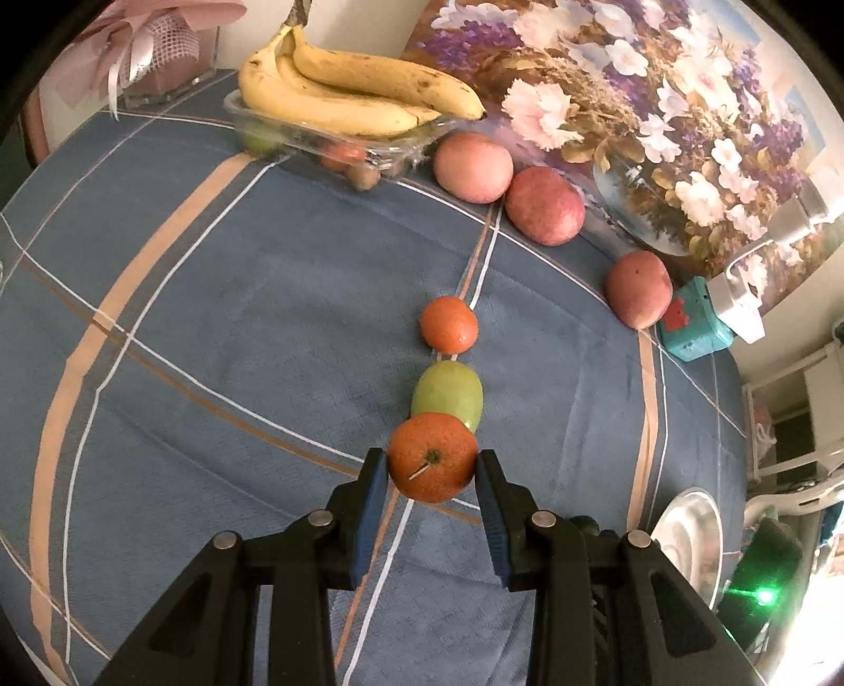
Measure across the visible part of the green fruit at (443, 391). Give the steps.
True size: about 3.7 cm
Endpoints: (416, 384), (482, 402)
Apparent size = sqrt((482 - 416)^2 + (402 - 384)^2) = 68 px
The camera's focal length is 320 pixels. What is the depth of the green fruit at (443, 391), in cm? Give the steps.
Distance = focal length * true size / apparent size = 320 * 3.7 / 68 = 17.4 cm
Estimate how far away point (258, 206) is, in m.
0.198
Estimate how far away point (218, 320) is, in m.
0.165
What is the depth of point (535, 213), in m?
0.256
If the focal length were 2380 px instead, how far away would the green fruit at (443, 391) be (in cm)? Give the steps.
Distance = focal length * true size / apparent size = 2380 * 3.7 / 68 = 129.5 cm
